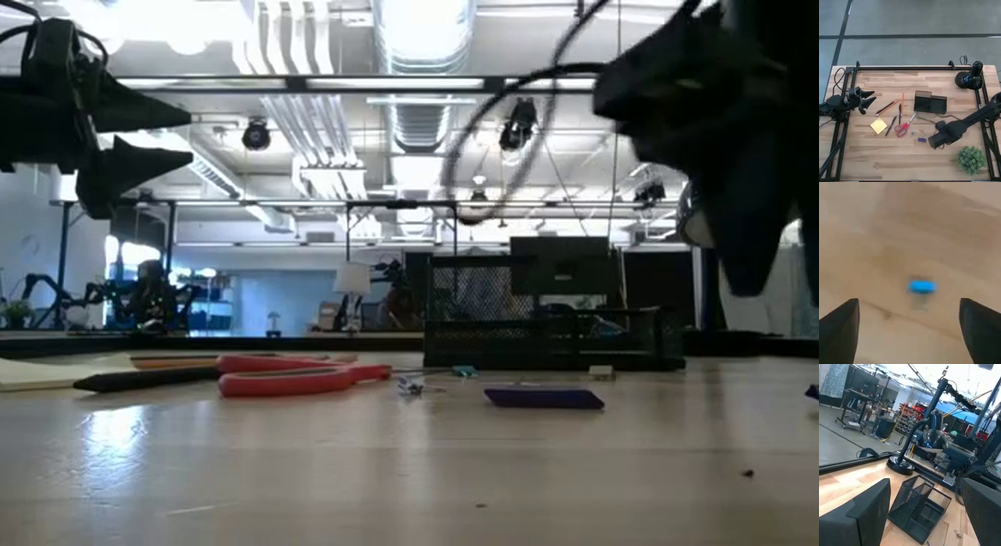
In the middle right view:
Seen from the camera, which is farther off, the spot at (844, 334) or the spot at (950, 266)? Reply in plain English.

The spot at (950, 266) is farther.

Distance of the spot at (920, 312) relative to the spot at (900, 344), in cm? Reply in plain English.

They're about 2.9 centimeters apart.

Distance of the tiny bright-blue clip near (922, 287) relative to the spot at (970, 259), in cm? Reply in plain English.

It comes to 3.4 centimeters.

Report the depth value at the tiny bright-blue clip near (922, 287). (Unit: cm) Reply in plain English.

About 14.5 centimeters.

